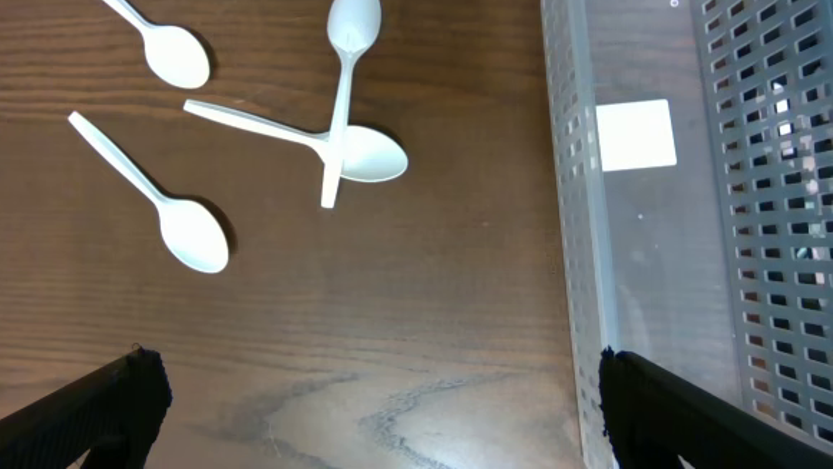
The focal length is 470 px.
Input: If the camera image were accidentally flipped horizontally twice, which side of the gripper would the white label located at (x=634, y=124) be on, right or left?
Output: Right
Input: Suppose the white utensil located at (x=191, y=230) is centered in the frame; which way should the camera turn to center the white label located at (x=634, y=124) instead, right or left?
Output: Right
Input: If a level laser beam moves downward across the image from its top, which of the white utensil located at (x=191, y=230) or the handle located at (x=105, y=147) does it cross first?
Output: The handle
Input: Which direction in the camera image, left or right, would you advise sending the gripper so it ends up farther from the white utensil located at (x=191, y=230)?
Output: Right
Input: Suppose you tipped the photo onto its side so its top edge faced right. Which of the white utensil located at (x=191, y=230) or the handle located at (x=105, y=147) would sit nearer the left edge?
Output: The white utensil
